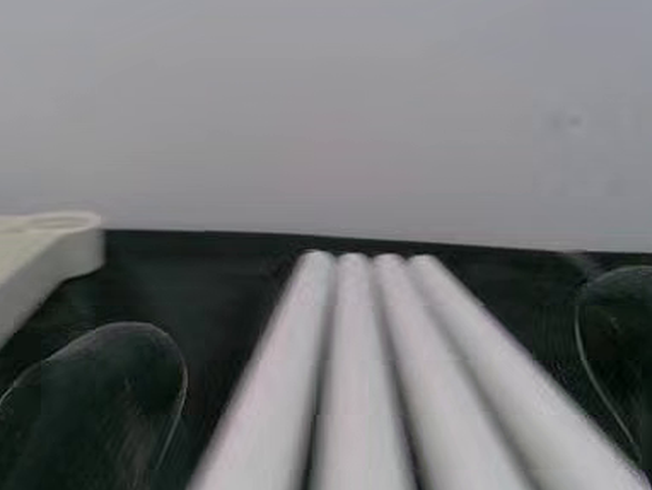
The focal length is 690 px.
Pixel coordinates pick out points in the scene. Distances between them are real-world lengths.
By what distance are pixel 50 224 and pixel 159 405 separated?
0.493m

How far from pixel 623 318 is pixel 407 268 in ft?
1.379

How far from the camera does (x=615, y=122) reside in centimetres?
54.9

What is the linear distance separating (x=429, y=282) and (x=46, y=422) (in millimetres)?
402

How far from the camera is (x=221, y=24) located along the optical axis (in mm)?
532

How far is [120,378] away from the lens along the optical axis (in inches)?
3.13

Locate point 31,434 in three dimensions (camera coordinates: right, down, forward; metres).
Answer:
(-0.028, 0.018, 0.065)

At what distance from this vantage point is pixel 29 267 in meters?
0.447

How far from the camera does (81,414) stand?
7.0cm

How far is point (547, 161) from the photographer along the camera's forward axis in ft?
1.827

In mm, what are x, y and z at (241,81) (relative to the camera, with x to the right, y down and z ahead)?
(-65, -127, 541)

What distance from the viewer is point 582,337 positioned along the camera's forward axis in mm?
98

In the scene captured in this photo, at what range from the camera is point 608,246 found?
22.55 inches

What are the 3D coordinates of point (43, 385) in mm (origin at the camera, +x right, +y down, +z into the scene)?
(-30, 15, 73)

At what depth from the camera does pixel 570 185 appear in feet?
1.842
